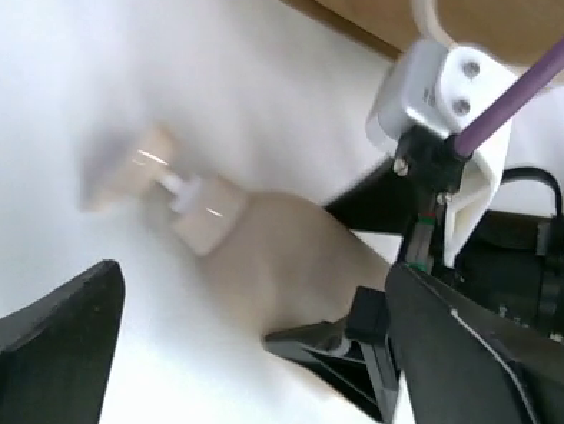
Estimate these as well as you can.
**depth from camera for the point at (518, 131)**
544 mm

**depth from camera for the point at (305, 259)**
319 mm

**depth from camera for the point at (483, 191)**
202 mm

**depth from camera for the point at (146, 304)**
318 mm

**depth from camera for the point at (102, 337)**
130 mm

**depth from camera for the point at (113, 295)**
140 mm

